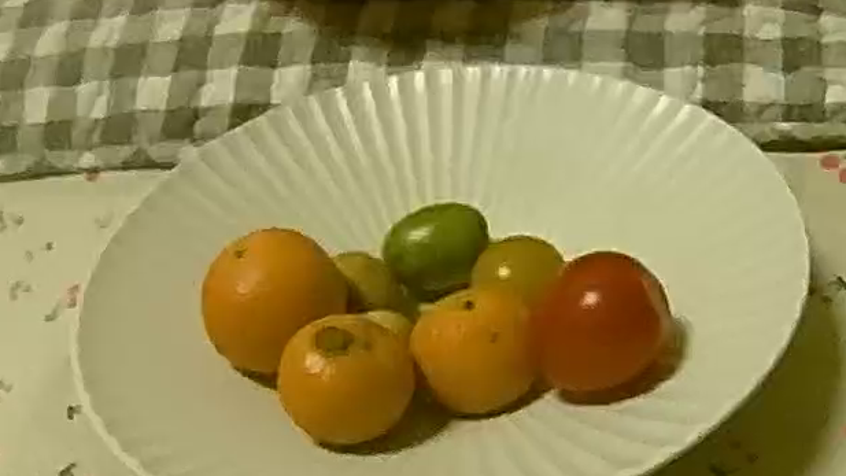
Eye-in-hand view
Q1. When the red tomato located at (601,323) is moved to the plate located at (586,162), is the motion up or down in the image?
A1. Up.

Q2. Compared with 8.2 centimetres, is the red tomato located at (601,323) narrower?
A2. Yes.

